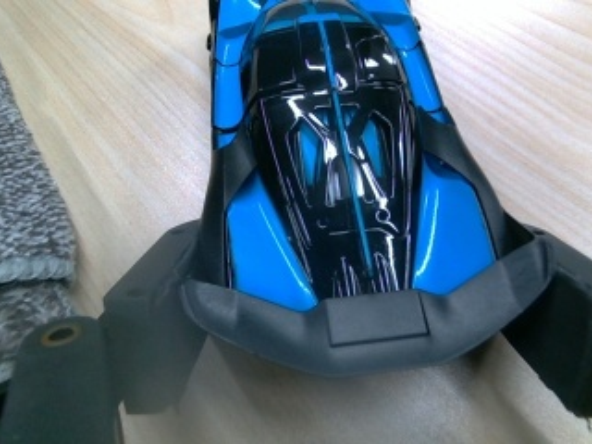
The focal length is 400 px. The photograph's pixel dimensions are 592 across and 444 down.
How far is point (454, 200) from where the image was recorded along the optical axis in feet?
0.243

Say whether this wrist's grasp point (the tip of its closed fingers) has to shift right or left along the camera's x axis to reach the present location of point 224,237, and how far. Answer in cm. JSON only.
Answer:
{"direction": "left", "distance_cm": 2.7}

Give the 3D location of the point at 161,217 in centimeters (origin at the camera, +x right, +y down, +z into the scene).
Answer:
(-3.9, -0.1, 12.0)

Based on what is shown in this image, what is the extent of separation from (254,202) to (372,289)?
0.098 feet

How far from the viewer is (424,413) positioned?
0.296 feet

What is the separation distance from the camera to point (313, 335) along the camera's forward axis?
60mm

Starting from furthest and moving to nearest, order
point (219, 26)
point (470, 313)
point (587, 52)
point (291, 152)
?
point (587, 52) → point (219, 26) → point (291, 152) → point (470, 313)

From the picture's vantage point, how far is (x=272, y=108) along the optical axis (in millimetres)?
93

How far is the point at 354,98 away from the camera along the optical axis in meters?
0.092

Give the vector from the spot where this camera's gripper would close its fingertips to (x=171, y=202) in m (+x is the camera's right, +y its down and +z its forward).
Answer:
(-0.052, -0.012, 0.011)

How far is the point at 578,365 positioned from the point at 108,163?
0.133 metres

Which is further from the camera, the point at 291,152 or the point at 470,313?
the point at 291,152

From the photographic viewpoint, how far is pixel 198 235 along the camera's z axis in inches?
3.03

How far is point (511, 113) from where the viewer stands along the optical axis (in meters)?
0.134

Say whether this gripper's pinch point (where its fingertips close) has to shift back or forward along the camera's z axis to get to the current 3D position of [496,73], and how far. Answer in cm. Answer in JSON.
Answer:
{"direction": "forward", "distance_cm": 3.3}

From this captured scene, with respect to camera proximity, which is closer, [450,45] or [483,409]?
[483,409]

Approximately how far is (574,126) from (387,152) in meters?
0.092

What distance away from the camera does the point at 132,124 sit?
0.139 meters

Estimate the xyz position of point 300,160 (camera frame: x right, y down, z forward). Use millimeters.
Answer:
(1, -13, 87)

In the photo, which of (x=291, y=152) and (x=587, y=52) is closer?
(x=291, y=152)

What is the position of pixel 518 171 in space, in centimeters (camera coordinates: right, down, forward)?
(7.0, -1.6, 12.2)

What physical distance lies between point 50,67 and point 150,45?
38mm

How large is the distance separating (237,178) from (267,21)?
4.1 cm

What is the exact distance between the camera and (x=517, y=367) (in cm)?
9.4

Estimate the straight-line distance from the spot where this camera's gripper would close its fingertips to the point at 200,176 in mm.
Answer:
51

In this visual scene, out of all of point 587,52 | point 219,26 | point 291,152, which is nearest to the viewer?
point 291,152
